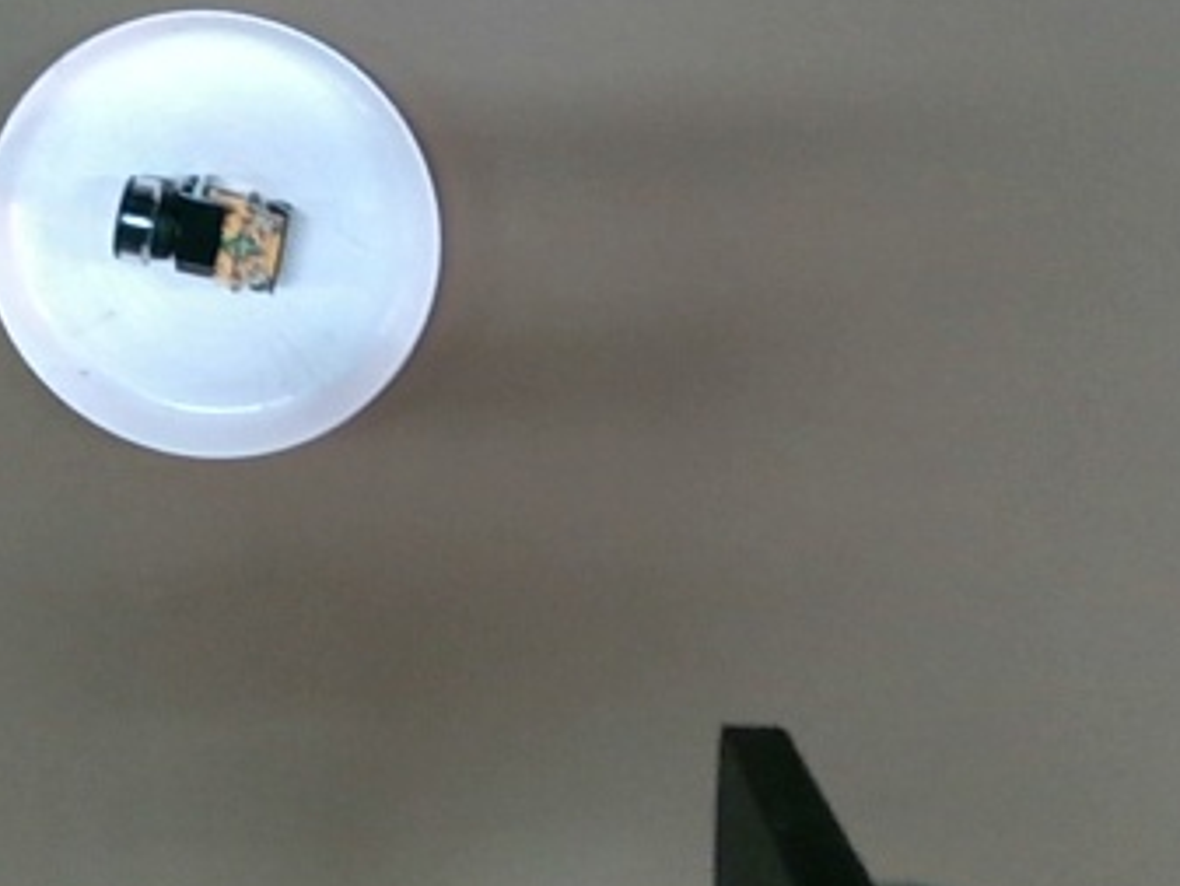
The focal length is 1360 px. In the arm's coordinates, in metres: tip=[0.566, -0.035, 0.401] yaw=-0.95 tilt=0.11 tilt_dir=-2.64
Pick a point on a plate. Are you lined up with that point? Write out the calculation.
Plate: at (190, 365)
Where the gripper would land: (397, 198)
Offset right in the image: about -0.088 m
Offset up in the image: about -0.071 m
Image right, in the arm's axes = (cos(yaw), sin(yaw)) = (cos(-0.95), sin(-0.95)) = (0.582, -0.813)
Image up, in the arm's axes = (-sin(yaw), cos(yaw)) = (0.813, 0.582)
Move = offset right * image right + offset up * image up = -0.088 * (0.582, -0.813) + (-0.071) * (0.813, 0.582) = (-0.109, 0.030) m
Target = tip + move = (0.566, -0.035) + (-0.109, 0.030) = (0.457, -0.005) m
Length of the move = sqrt((-0.109)^2 + 0.030^2) = 0.113 m
Lined up (within 0.02 m)? 0.113 >= 0.02, so no
